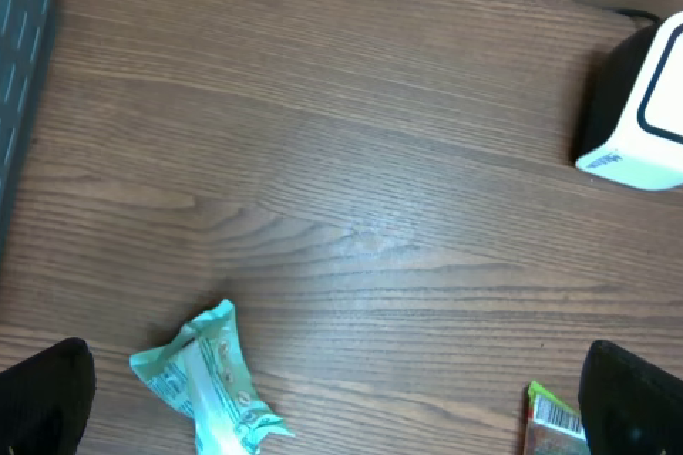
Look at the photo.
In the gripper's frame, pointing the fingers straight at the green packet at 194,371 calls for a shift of 3.6 inches left and 6.6 inches down.
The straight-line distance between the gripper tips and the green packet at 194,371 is 9.8 inches.
